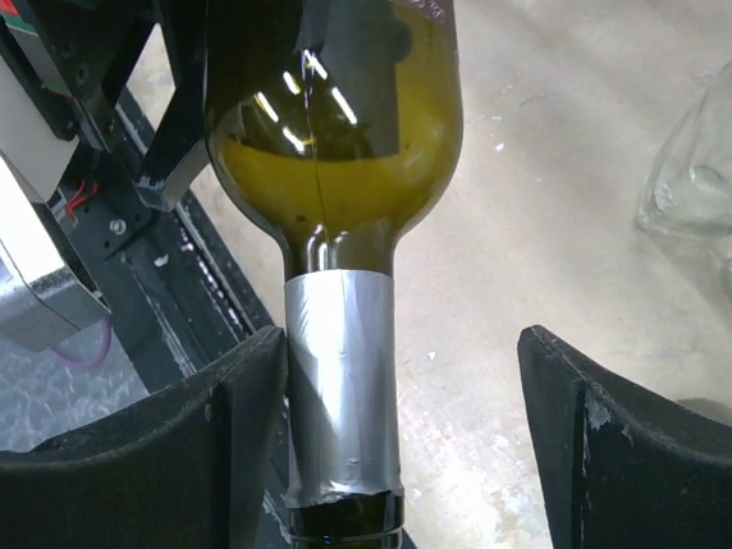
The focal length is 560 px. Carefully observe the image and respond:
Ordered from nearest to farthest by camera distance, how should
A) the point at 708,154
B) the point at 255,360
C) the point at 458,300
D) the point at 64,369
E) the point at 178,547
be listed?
the point at 178,547
the point at 255,360
the point at 708,154
the point at 458,300
the point at 64,369

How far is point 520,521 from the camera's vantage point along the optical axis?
0.399 metres

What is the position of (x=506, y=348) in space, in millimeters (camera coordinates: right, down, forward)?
(104, 55, 405)

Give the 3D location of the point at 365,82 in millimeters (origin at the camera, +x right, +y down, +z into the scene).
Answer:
(0, -46, 133)

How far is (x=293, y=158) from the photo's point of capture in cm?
13.5

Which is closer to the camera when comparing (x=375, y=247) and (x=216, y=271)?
(x=375, y=247)

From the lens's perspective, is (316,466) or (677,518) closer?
(677,518)

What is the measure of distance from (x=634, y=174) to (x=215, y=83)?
32.4cm

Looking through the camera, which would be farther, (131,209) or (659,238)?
(131,209)

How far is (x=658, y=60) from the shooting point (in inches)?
14.62

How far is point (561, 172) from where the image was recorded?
393mm

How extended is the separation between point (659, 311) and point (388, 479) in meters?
0.312

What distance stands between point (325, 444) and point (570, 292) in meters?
0.306

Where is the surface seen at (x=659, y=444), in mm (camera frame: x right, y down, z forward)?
(37, 22, 68)

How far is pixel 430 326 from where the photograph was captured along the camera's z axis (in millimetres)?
425

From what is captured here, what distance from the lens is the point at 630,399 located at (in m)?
0.089

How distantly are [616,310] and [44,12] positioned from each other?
0.362 metres

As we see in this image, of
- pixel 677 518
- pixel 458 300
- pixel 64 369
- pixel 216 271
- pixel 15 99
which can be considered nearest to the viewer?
pixel 677 518

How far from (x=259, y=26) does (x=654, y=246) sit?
0.328m

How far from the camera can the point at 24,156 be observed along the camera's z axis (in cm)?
14.8

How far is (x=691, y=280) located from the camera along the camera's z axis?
362 millimetres

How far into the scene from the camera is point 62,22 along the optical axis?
0.432 feet
